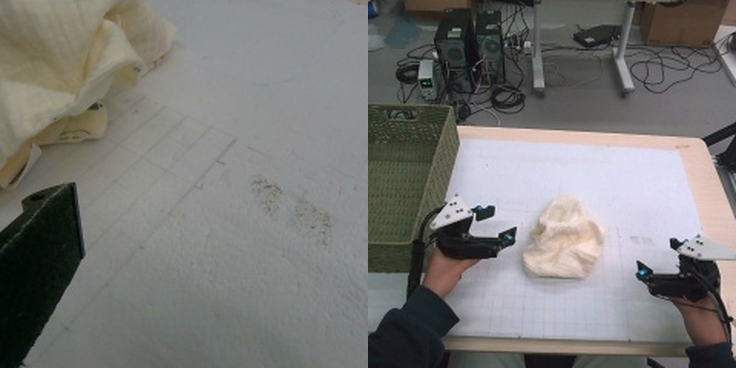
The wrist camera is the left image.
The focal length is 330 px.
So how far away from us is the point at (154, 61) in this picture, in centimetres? about 27.0 cm
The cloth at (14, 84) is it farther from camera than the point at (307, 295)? yes
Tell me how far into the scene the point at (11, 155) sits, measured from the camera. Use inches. about 6.8 in
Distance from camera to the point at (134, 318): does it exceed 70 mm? yes
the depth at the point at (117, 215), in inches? about 7.0 in
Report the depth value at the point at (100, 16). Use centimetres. about 18.4 cm
